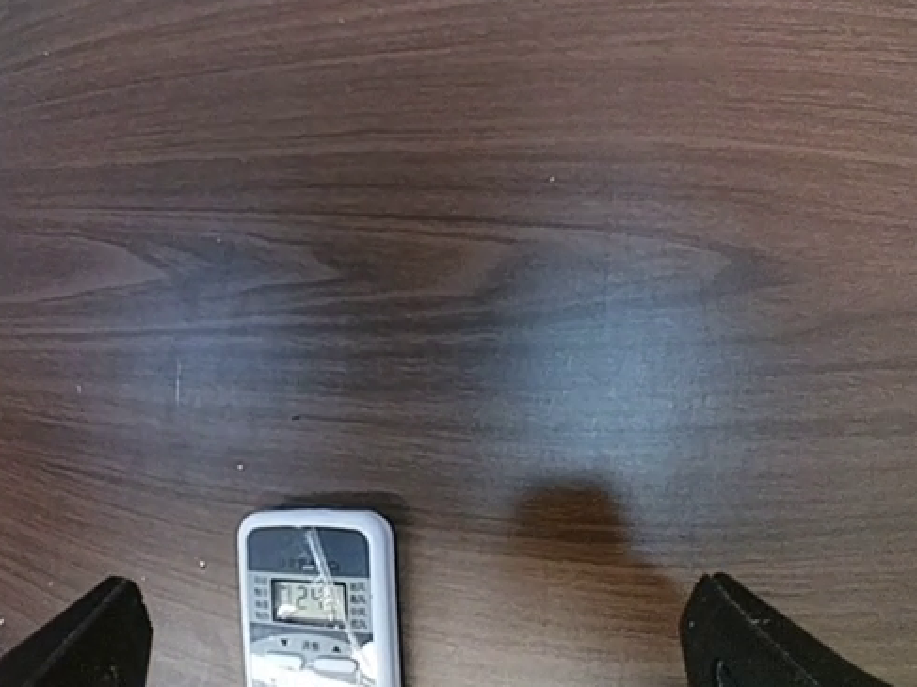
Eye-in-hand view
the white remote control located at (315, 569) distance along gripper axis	0.08 m
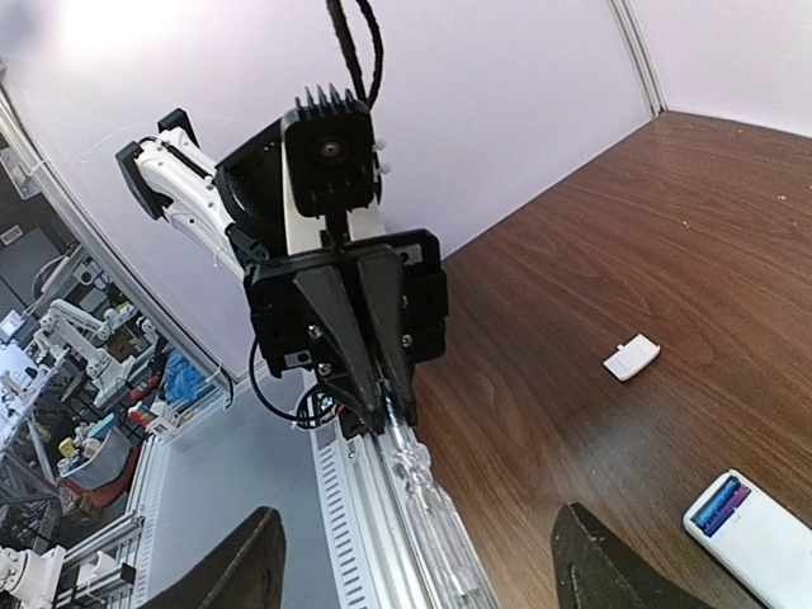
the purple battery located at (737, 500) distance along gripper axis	0.08 m
